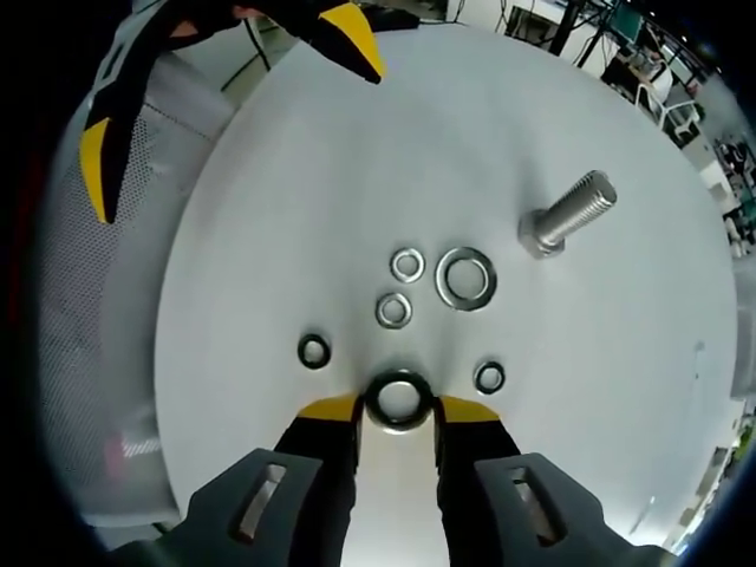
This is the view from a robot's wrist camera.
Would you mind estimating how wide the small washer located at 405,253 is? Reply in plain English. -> Roughly 18 millimeters.
